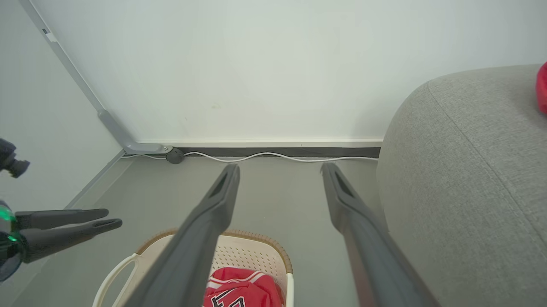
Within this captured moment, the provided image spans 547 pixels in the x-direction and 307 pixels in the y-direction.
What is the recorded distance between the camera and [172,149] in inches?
27.42

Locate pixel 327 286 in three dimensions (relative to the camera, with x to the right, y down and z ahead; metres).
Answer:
(0.096, 0.244, 0.376)

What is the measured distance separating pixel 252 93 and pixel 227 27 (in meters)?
0.155

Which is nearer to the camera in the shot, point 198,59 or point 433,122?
point 433,122

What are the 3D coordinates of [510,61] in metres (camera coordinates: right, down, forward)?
(0.460, -0.176, 0.386)

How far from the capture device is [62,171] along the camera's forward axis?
53.8 cm

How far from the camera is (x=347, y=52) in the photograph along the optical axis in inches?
17.25

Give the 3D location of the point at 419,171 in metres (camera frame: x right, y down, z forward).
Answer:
(0.172, 0.024, 0.248)

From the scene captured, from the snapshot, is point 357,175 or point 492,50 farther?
point 357,175

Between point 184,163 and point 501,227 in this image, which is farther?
point 184,163

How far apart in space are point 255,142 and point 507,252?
55.4 cm

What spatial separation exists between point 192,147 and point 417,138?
63.1 cm

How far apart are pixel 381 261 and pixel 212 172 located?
0.636m

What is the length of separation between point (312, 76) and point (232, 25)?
0.205 meters

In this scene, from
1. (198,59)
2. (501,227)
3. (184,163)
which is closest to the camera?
(501,227)

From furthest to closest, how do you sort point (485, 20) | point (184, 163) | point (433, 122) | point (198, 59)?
point (184, 163), point (198, 59), point (485, 20), point (433, 122)

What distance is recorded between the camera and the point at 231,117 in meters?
0.602

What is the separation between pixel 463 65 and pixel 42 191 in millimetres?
994

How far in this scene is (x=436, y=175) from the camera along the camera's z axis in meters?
0.218

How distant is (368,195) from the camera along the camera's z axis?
1.652 ft

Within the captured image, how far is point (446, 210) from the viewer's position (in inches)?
7.64

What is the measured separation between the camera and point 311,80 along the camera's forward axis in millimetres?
492

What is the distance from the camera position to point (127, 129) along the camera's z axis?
70.4cm
